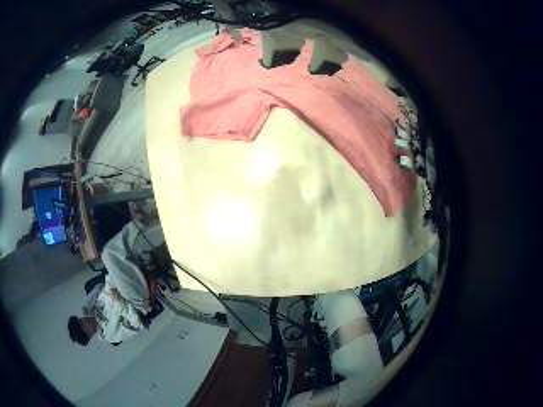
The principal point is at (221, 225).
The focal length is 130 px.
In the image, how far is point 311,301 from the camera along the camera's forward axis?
0.33 meters

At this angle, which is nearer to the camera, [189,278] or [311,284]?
[311,284]

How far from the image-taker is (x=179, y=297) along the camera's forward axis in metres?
1.57

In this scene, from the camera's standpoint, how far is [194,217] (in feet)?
0.89

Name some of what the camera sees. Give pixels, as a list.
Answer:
- whole shirt (297, 102)

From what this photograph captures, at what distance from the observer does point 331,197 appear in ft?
0.54

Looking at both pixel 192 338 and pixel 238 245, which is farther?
pixel 192 338

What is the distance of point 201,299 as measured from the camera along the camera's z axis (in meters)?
1.41

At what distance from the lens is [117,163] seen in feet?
4.95

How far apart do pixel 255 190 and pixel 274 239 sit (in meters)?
0.09

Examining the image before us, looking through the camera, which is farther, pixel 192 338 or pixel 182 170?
pixel 192 338

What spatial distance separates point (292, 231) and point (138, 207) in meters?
1.74

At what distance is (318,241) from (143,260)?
3.537 ft

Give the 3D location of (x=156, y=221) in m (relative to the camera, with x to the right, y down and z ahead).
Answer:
(-0.726, -0.048, 1.318)

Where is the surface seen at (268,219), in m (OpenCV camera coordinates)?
(0.082, -0.010, 0.215)

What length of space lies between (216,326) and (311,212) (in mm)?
1718

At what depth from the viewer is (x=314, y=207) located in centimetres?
18.1

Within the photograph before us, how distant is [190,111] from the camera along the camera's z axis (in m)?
0.19
